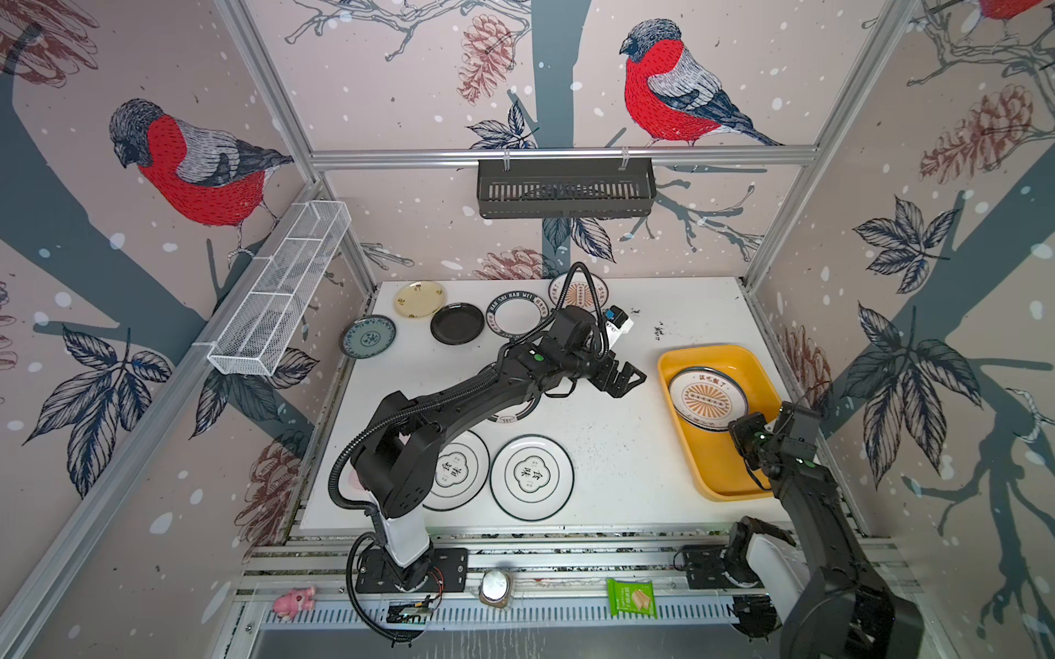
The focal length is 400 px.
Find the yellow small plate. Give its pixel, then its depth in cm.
(414, 299), 118.6 cm
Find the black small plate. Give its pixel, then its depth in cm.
(454, 323), 111.4 cm
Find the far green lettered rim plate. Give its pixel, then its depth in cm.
(511, 314), 114.1 cm
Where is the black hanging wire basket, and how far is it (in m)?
(505, 189), 0.955 m
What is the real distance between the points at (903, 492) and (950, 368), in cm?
25.9
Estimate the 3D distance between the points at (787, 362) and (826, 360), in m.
0.156
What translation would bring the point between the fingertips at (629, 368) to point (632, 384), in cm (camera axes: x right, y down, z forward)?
-0.8, 2.3, -5.9
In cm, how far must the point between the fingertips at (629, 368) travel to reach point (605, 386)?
11.0
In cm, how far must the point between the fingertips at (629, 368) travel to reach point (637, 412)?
20.2
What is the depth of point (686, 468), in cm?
85.1
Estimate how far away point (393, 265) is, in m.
1.219
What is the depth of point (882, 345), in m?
0.772
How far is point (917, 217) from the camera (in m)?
0.693
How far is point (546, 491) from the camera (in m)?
0.834
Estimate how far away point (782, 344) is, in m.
1.117
